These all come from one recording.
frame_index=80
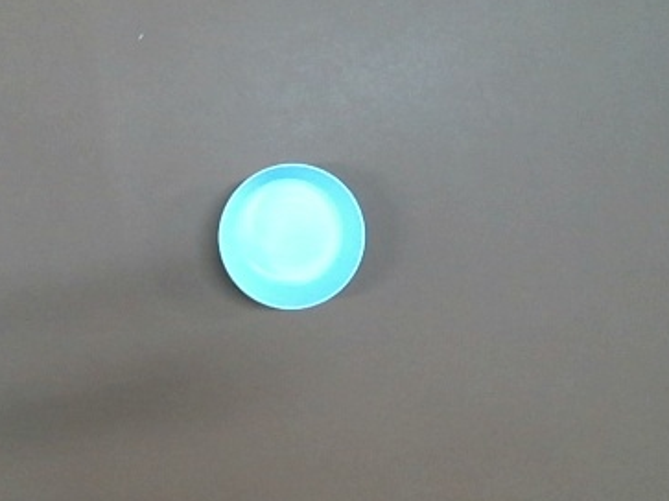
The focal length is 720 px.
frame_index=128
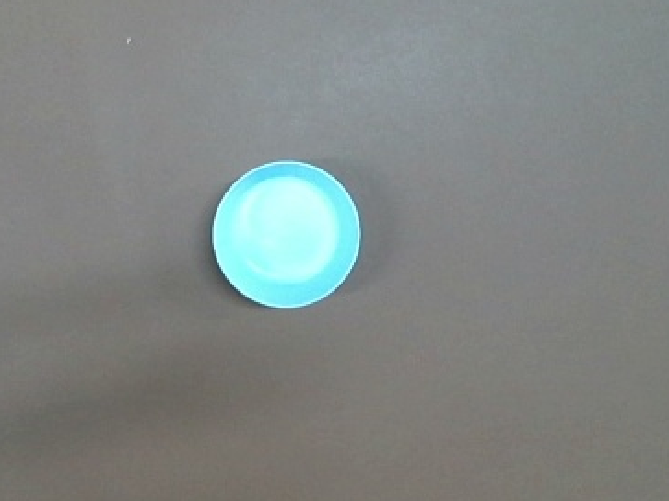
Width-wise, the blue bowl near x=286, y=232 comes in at 12.6 cm.
